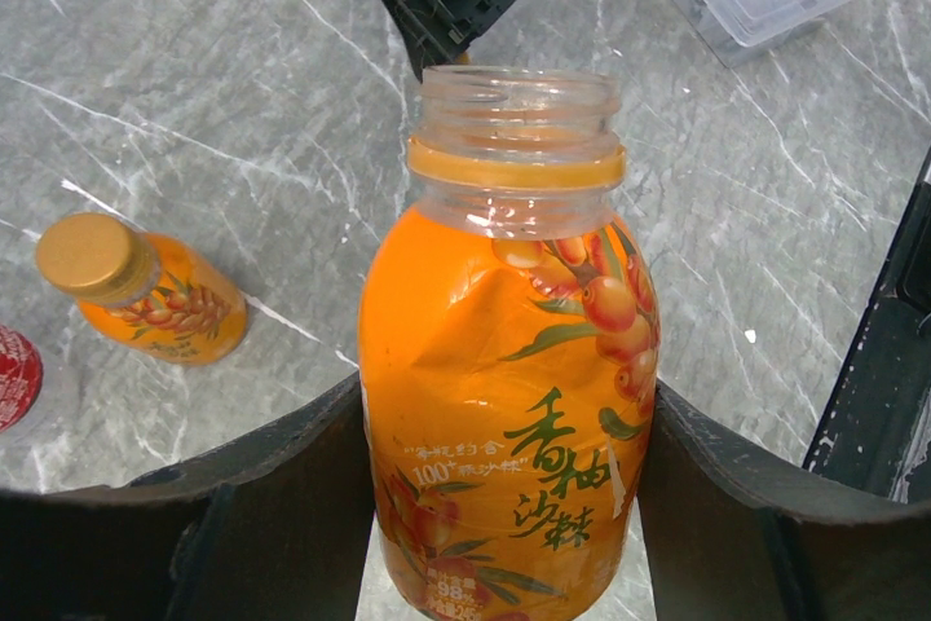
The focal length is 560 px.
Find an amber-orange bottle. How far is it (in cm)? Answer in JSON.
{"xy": [507, 337], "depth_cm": 9.2}
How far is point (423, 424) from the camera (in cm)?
9.8
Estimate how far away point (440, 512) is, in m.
0.107
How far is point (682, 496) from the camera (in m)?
0.096
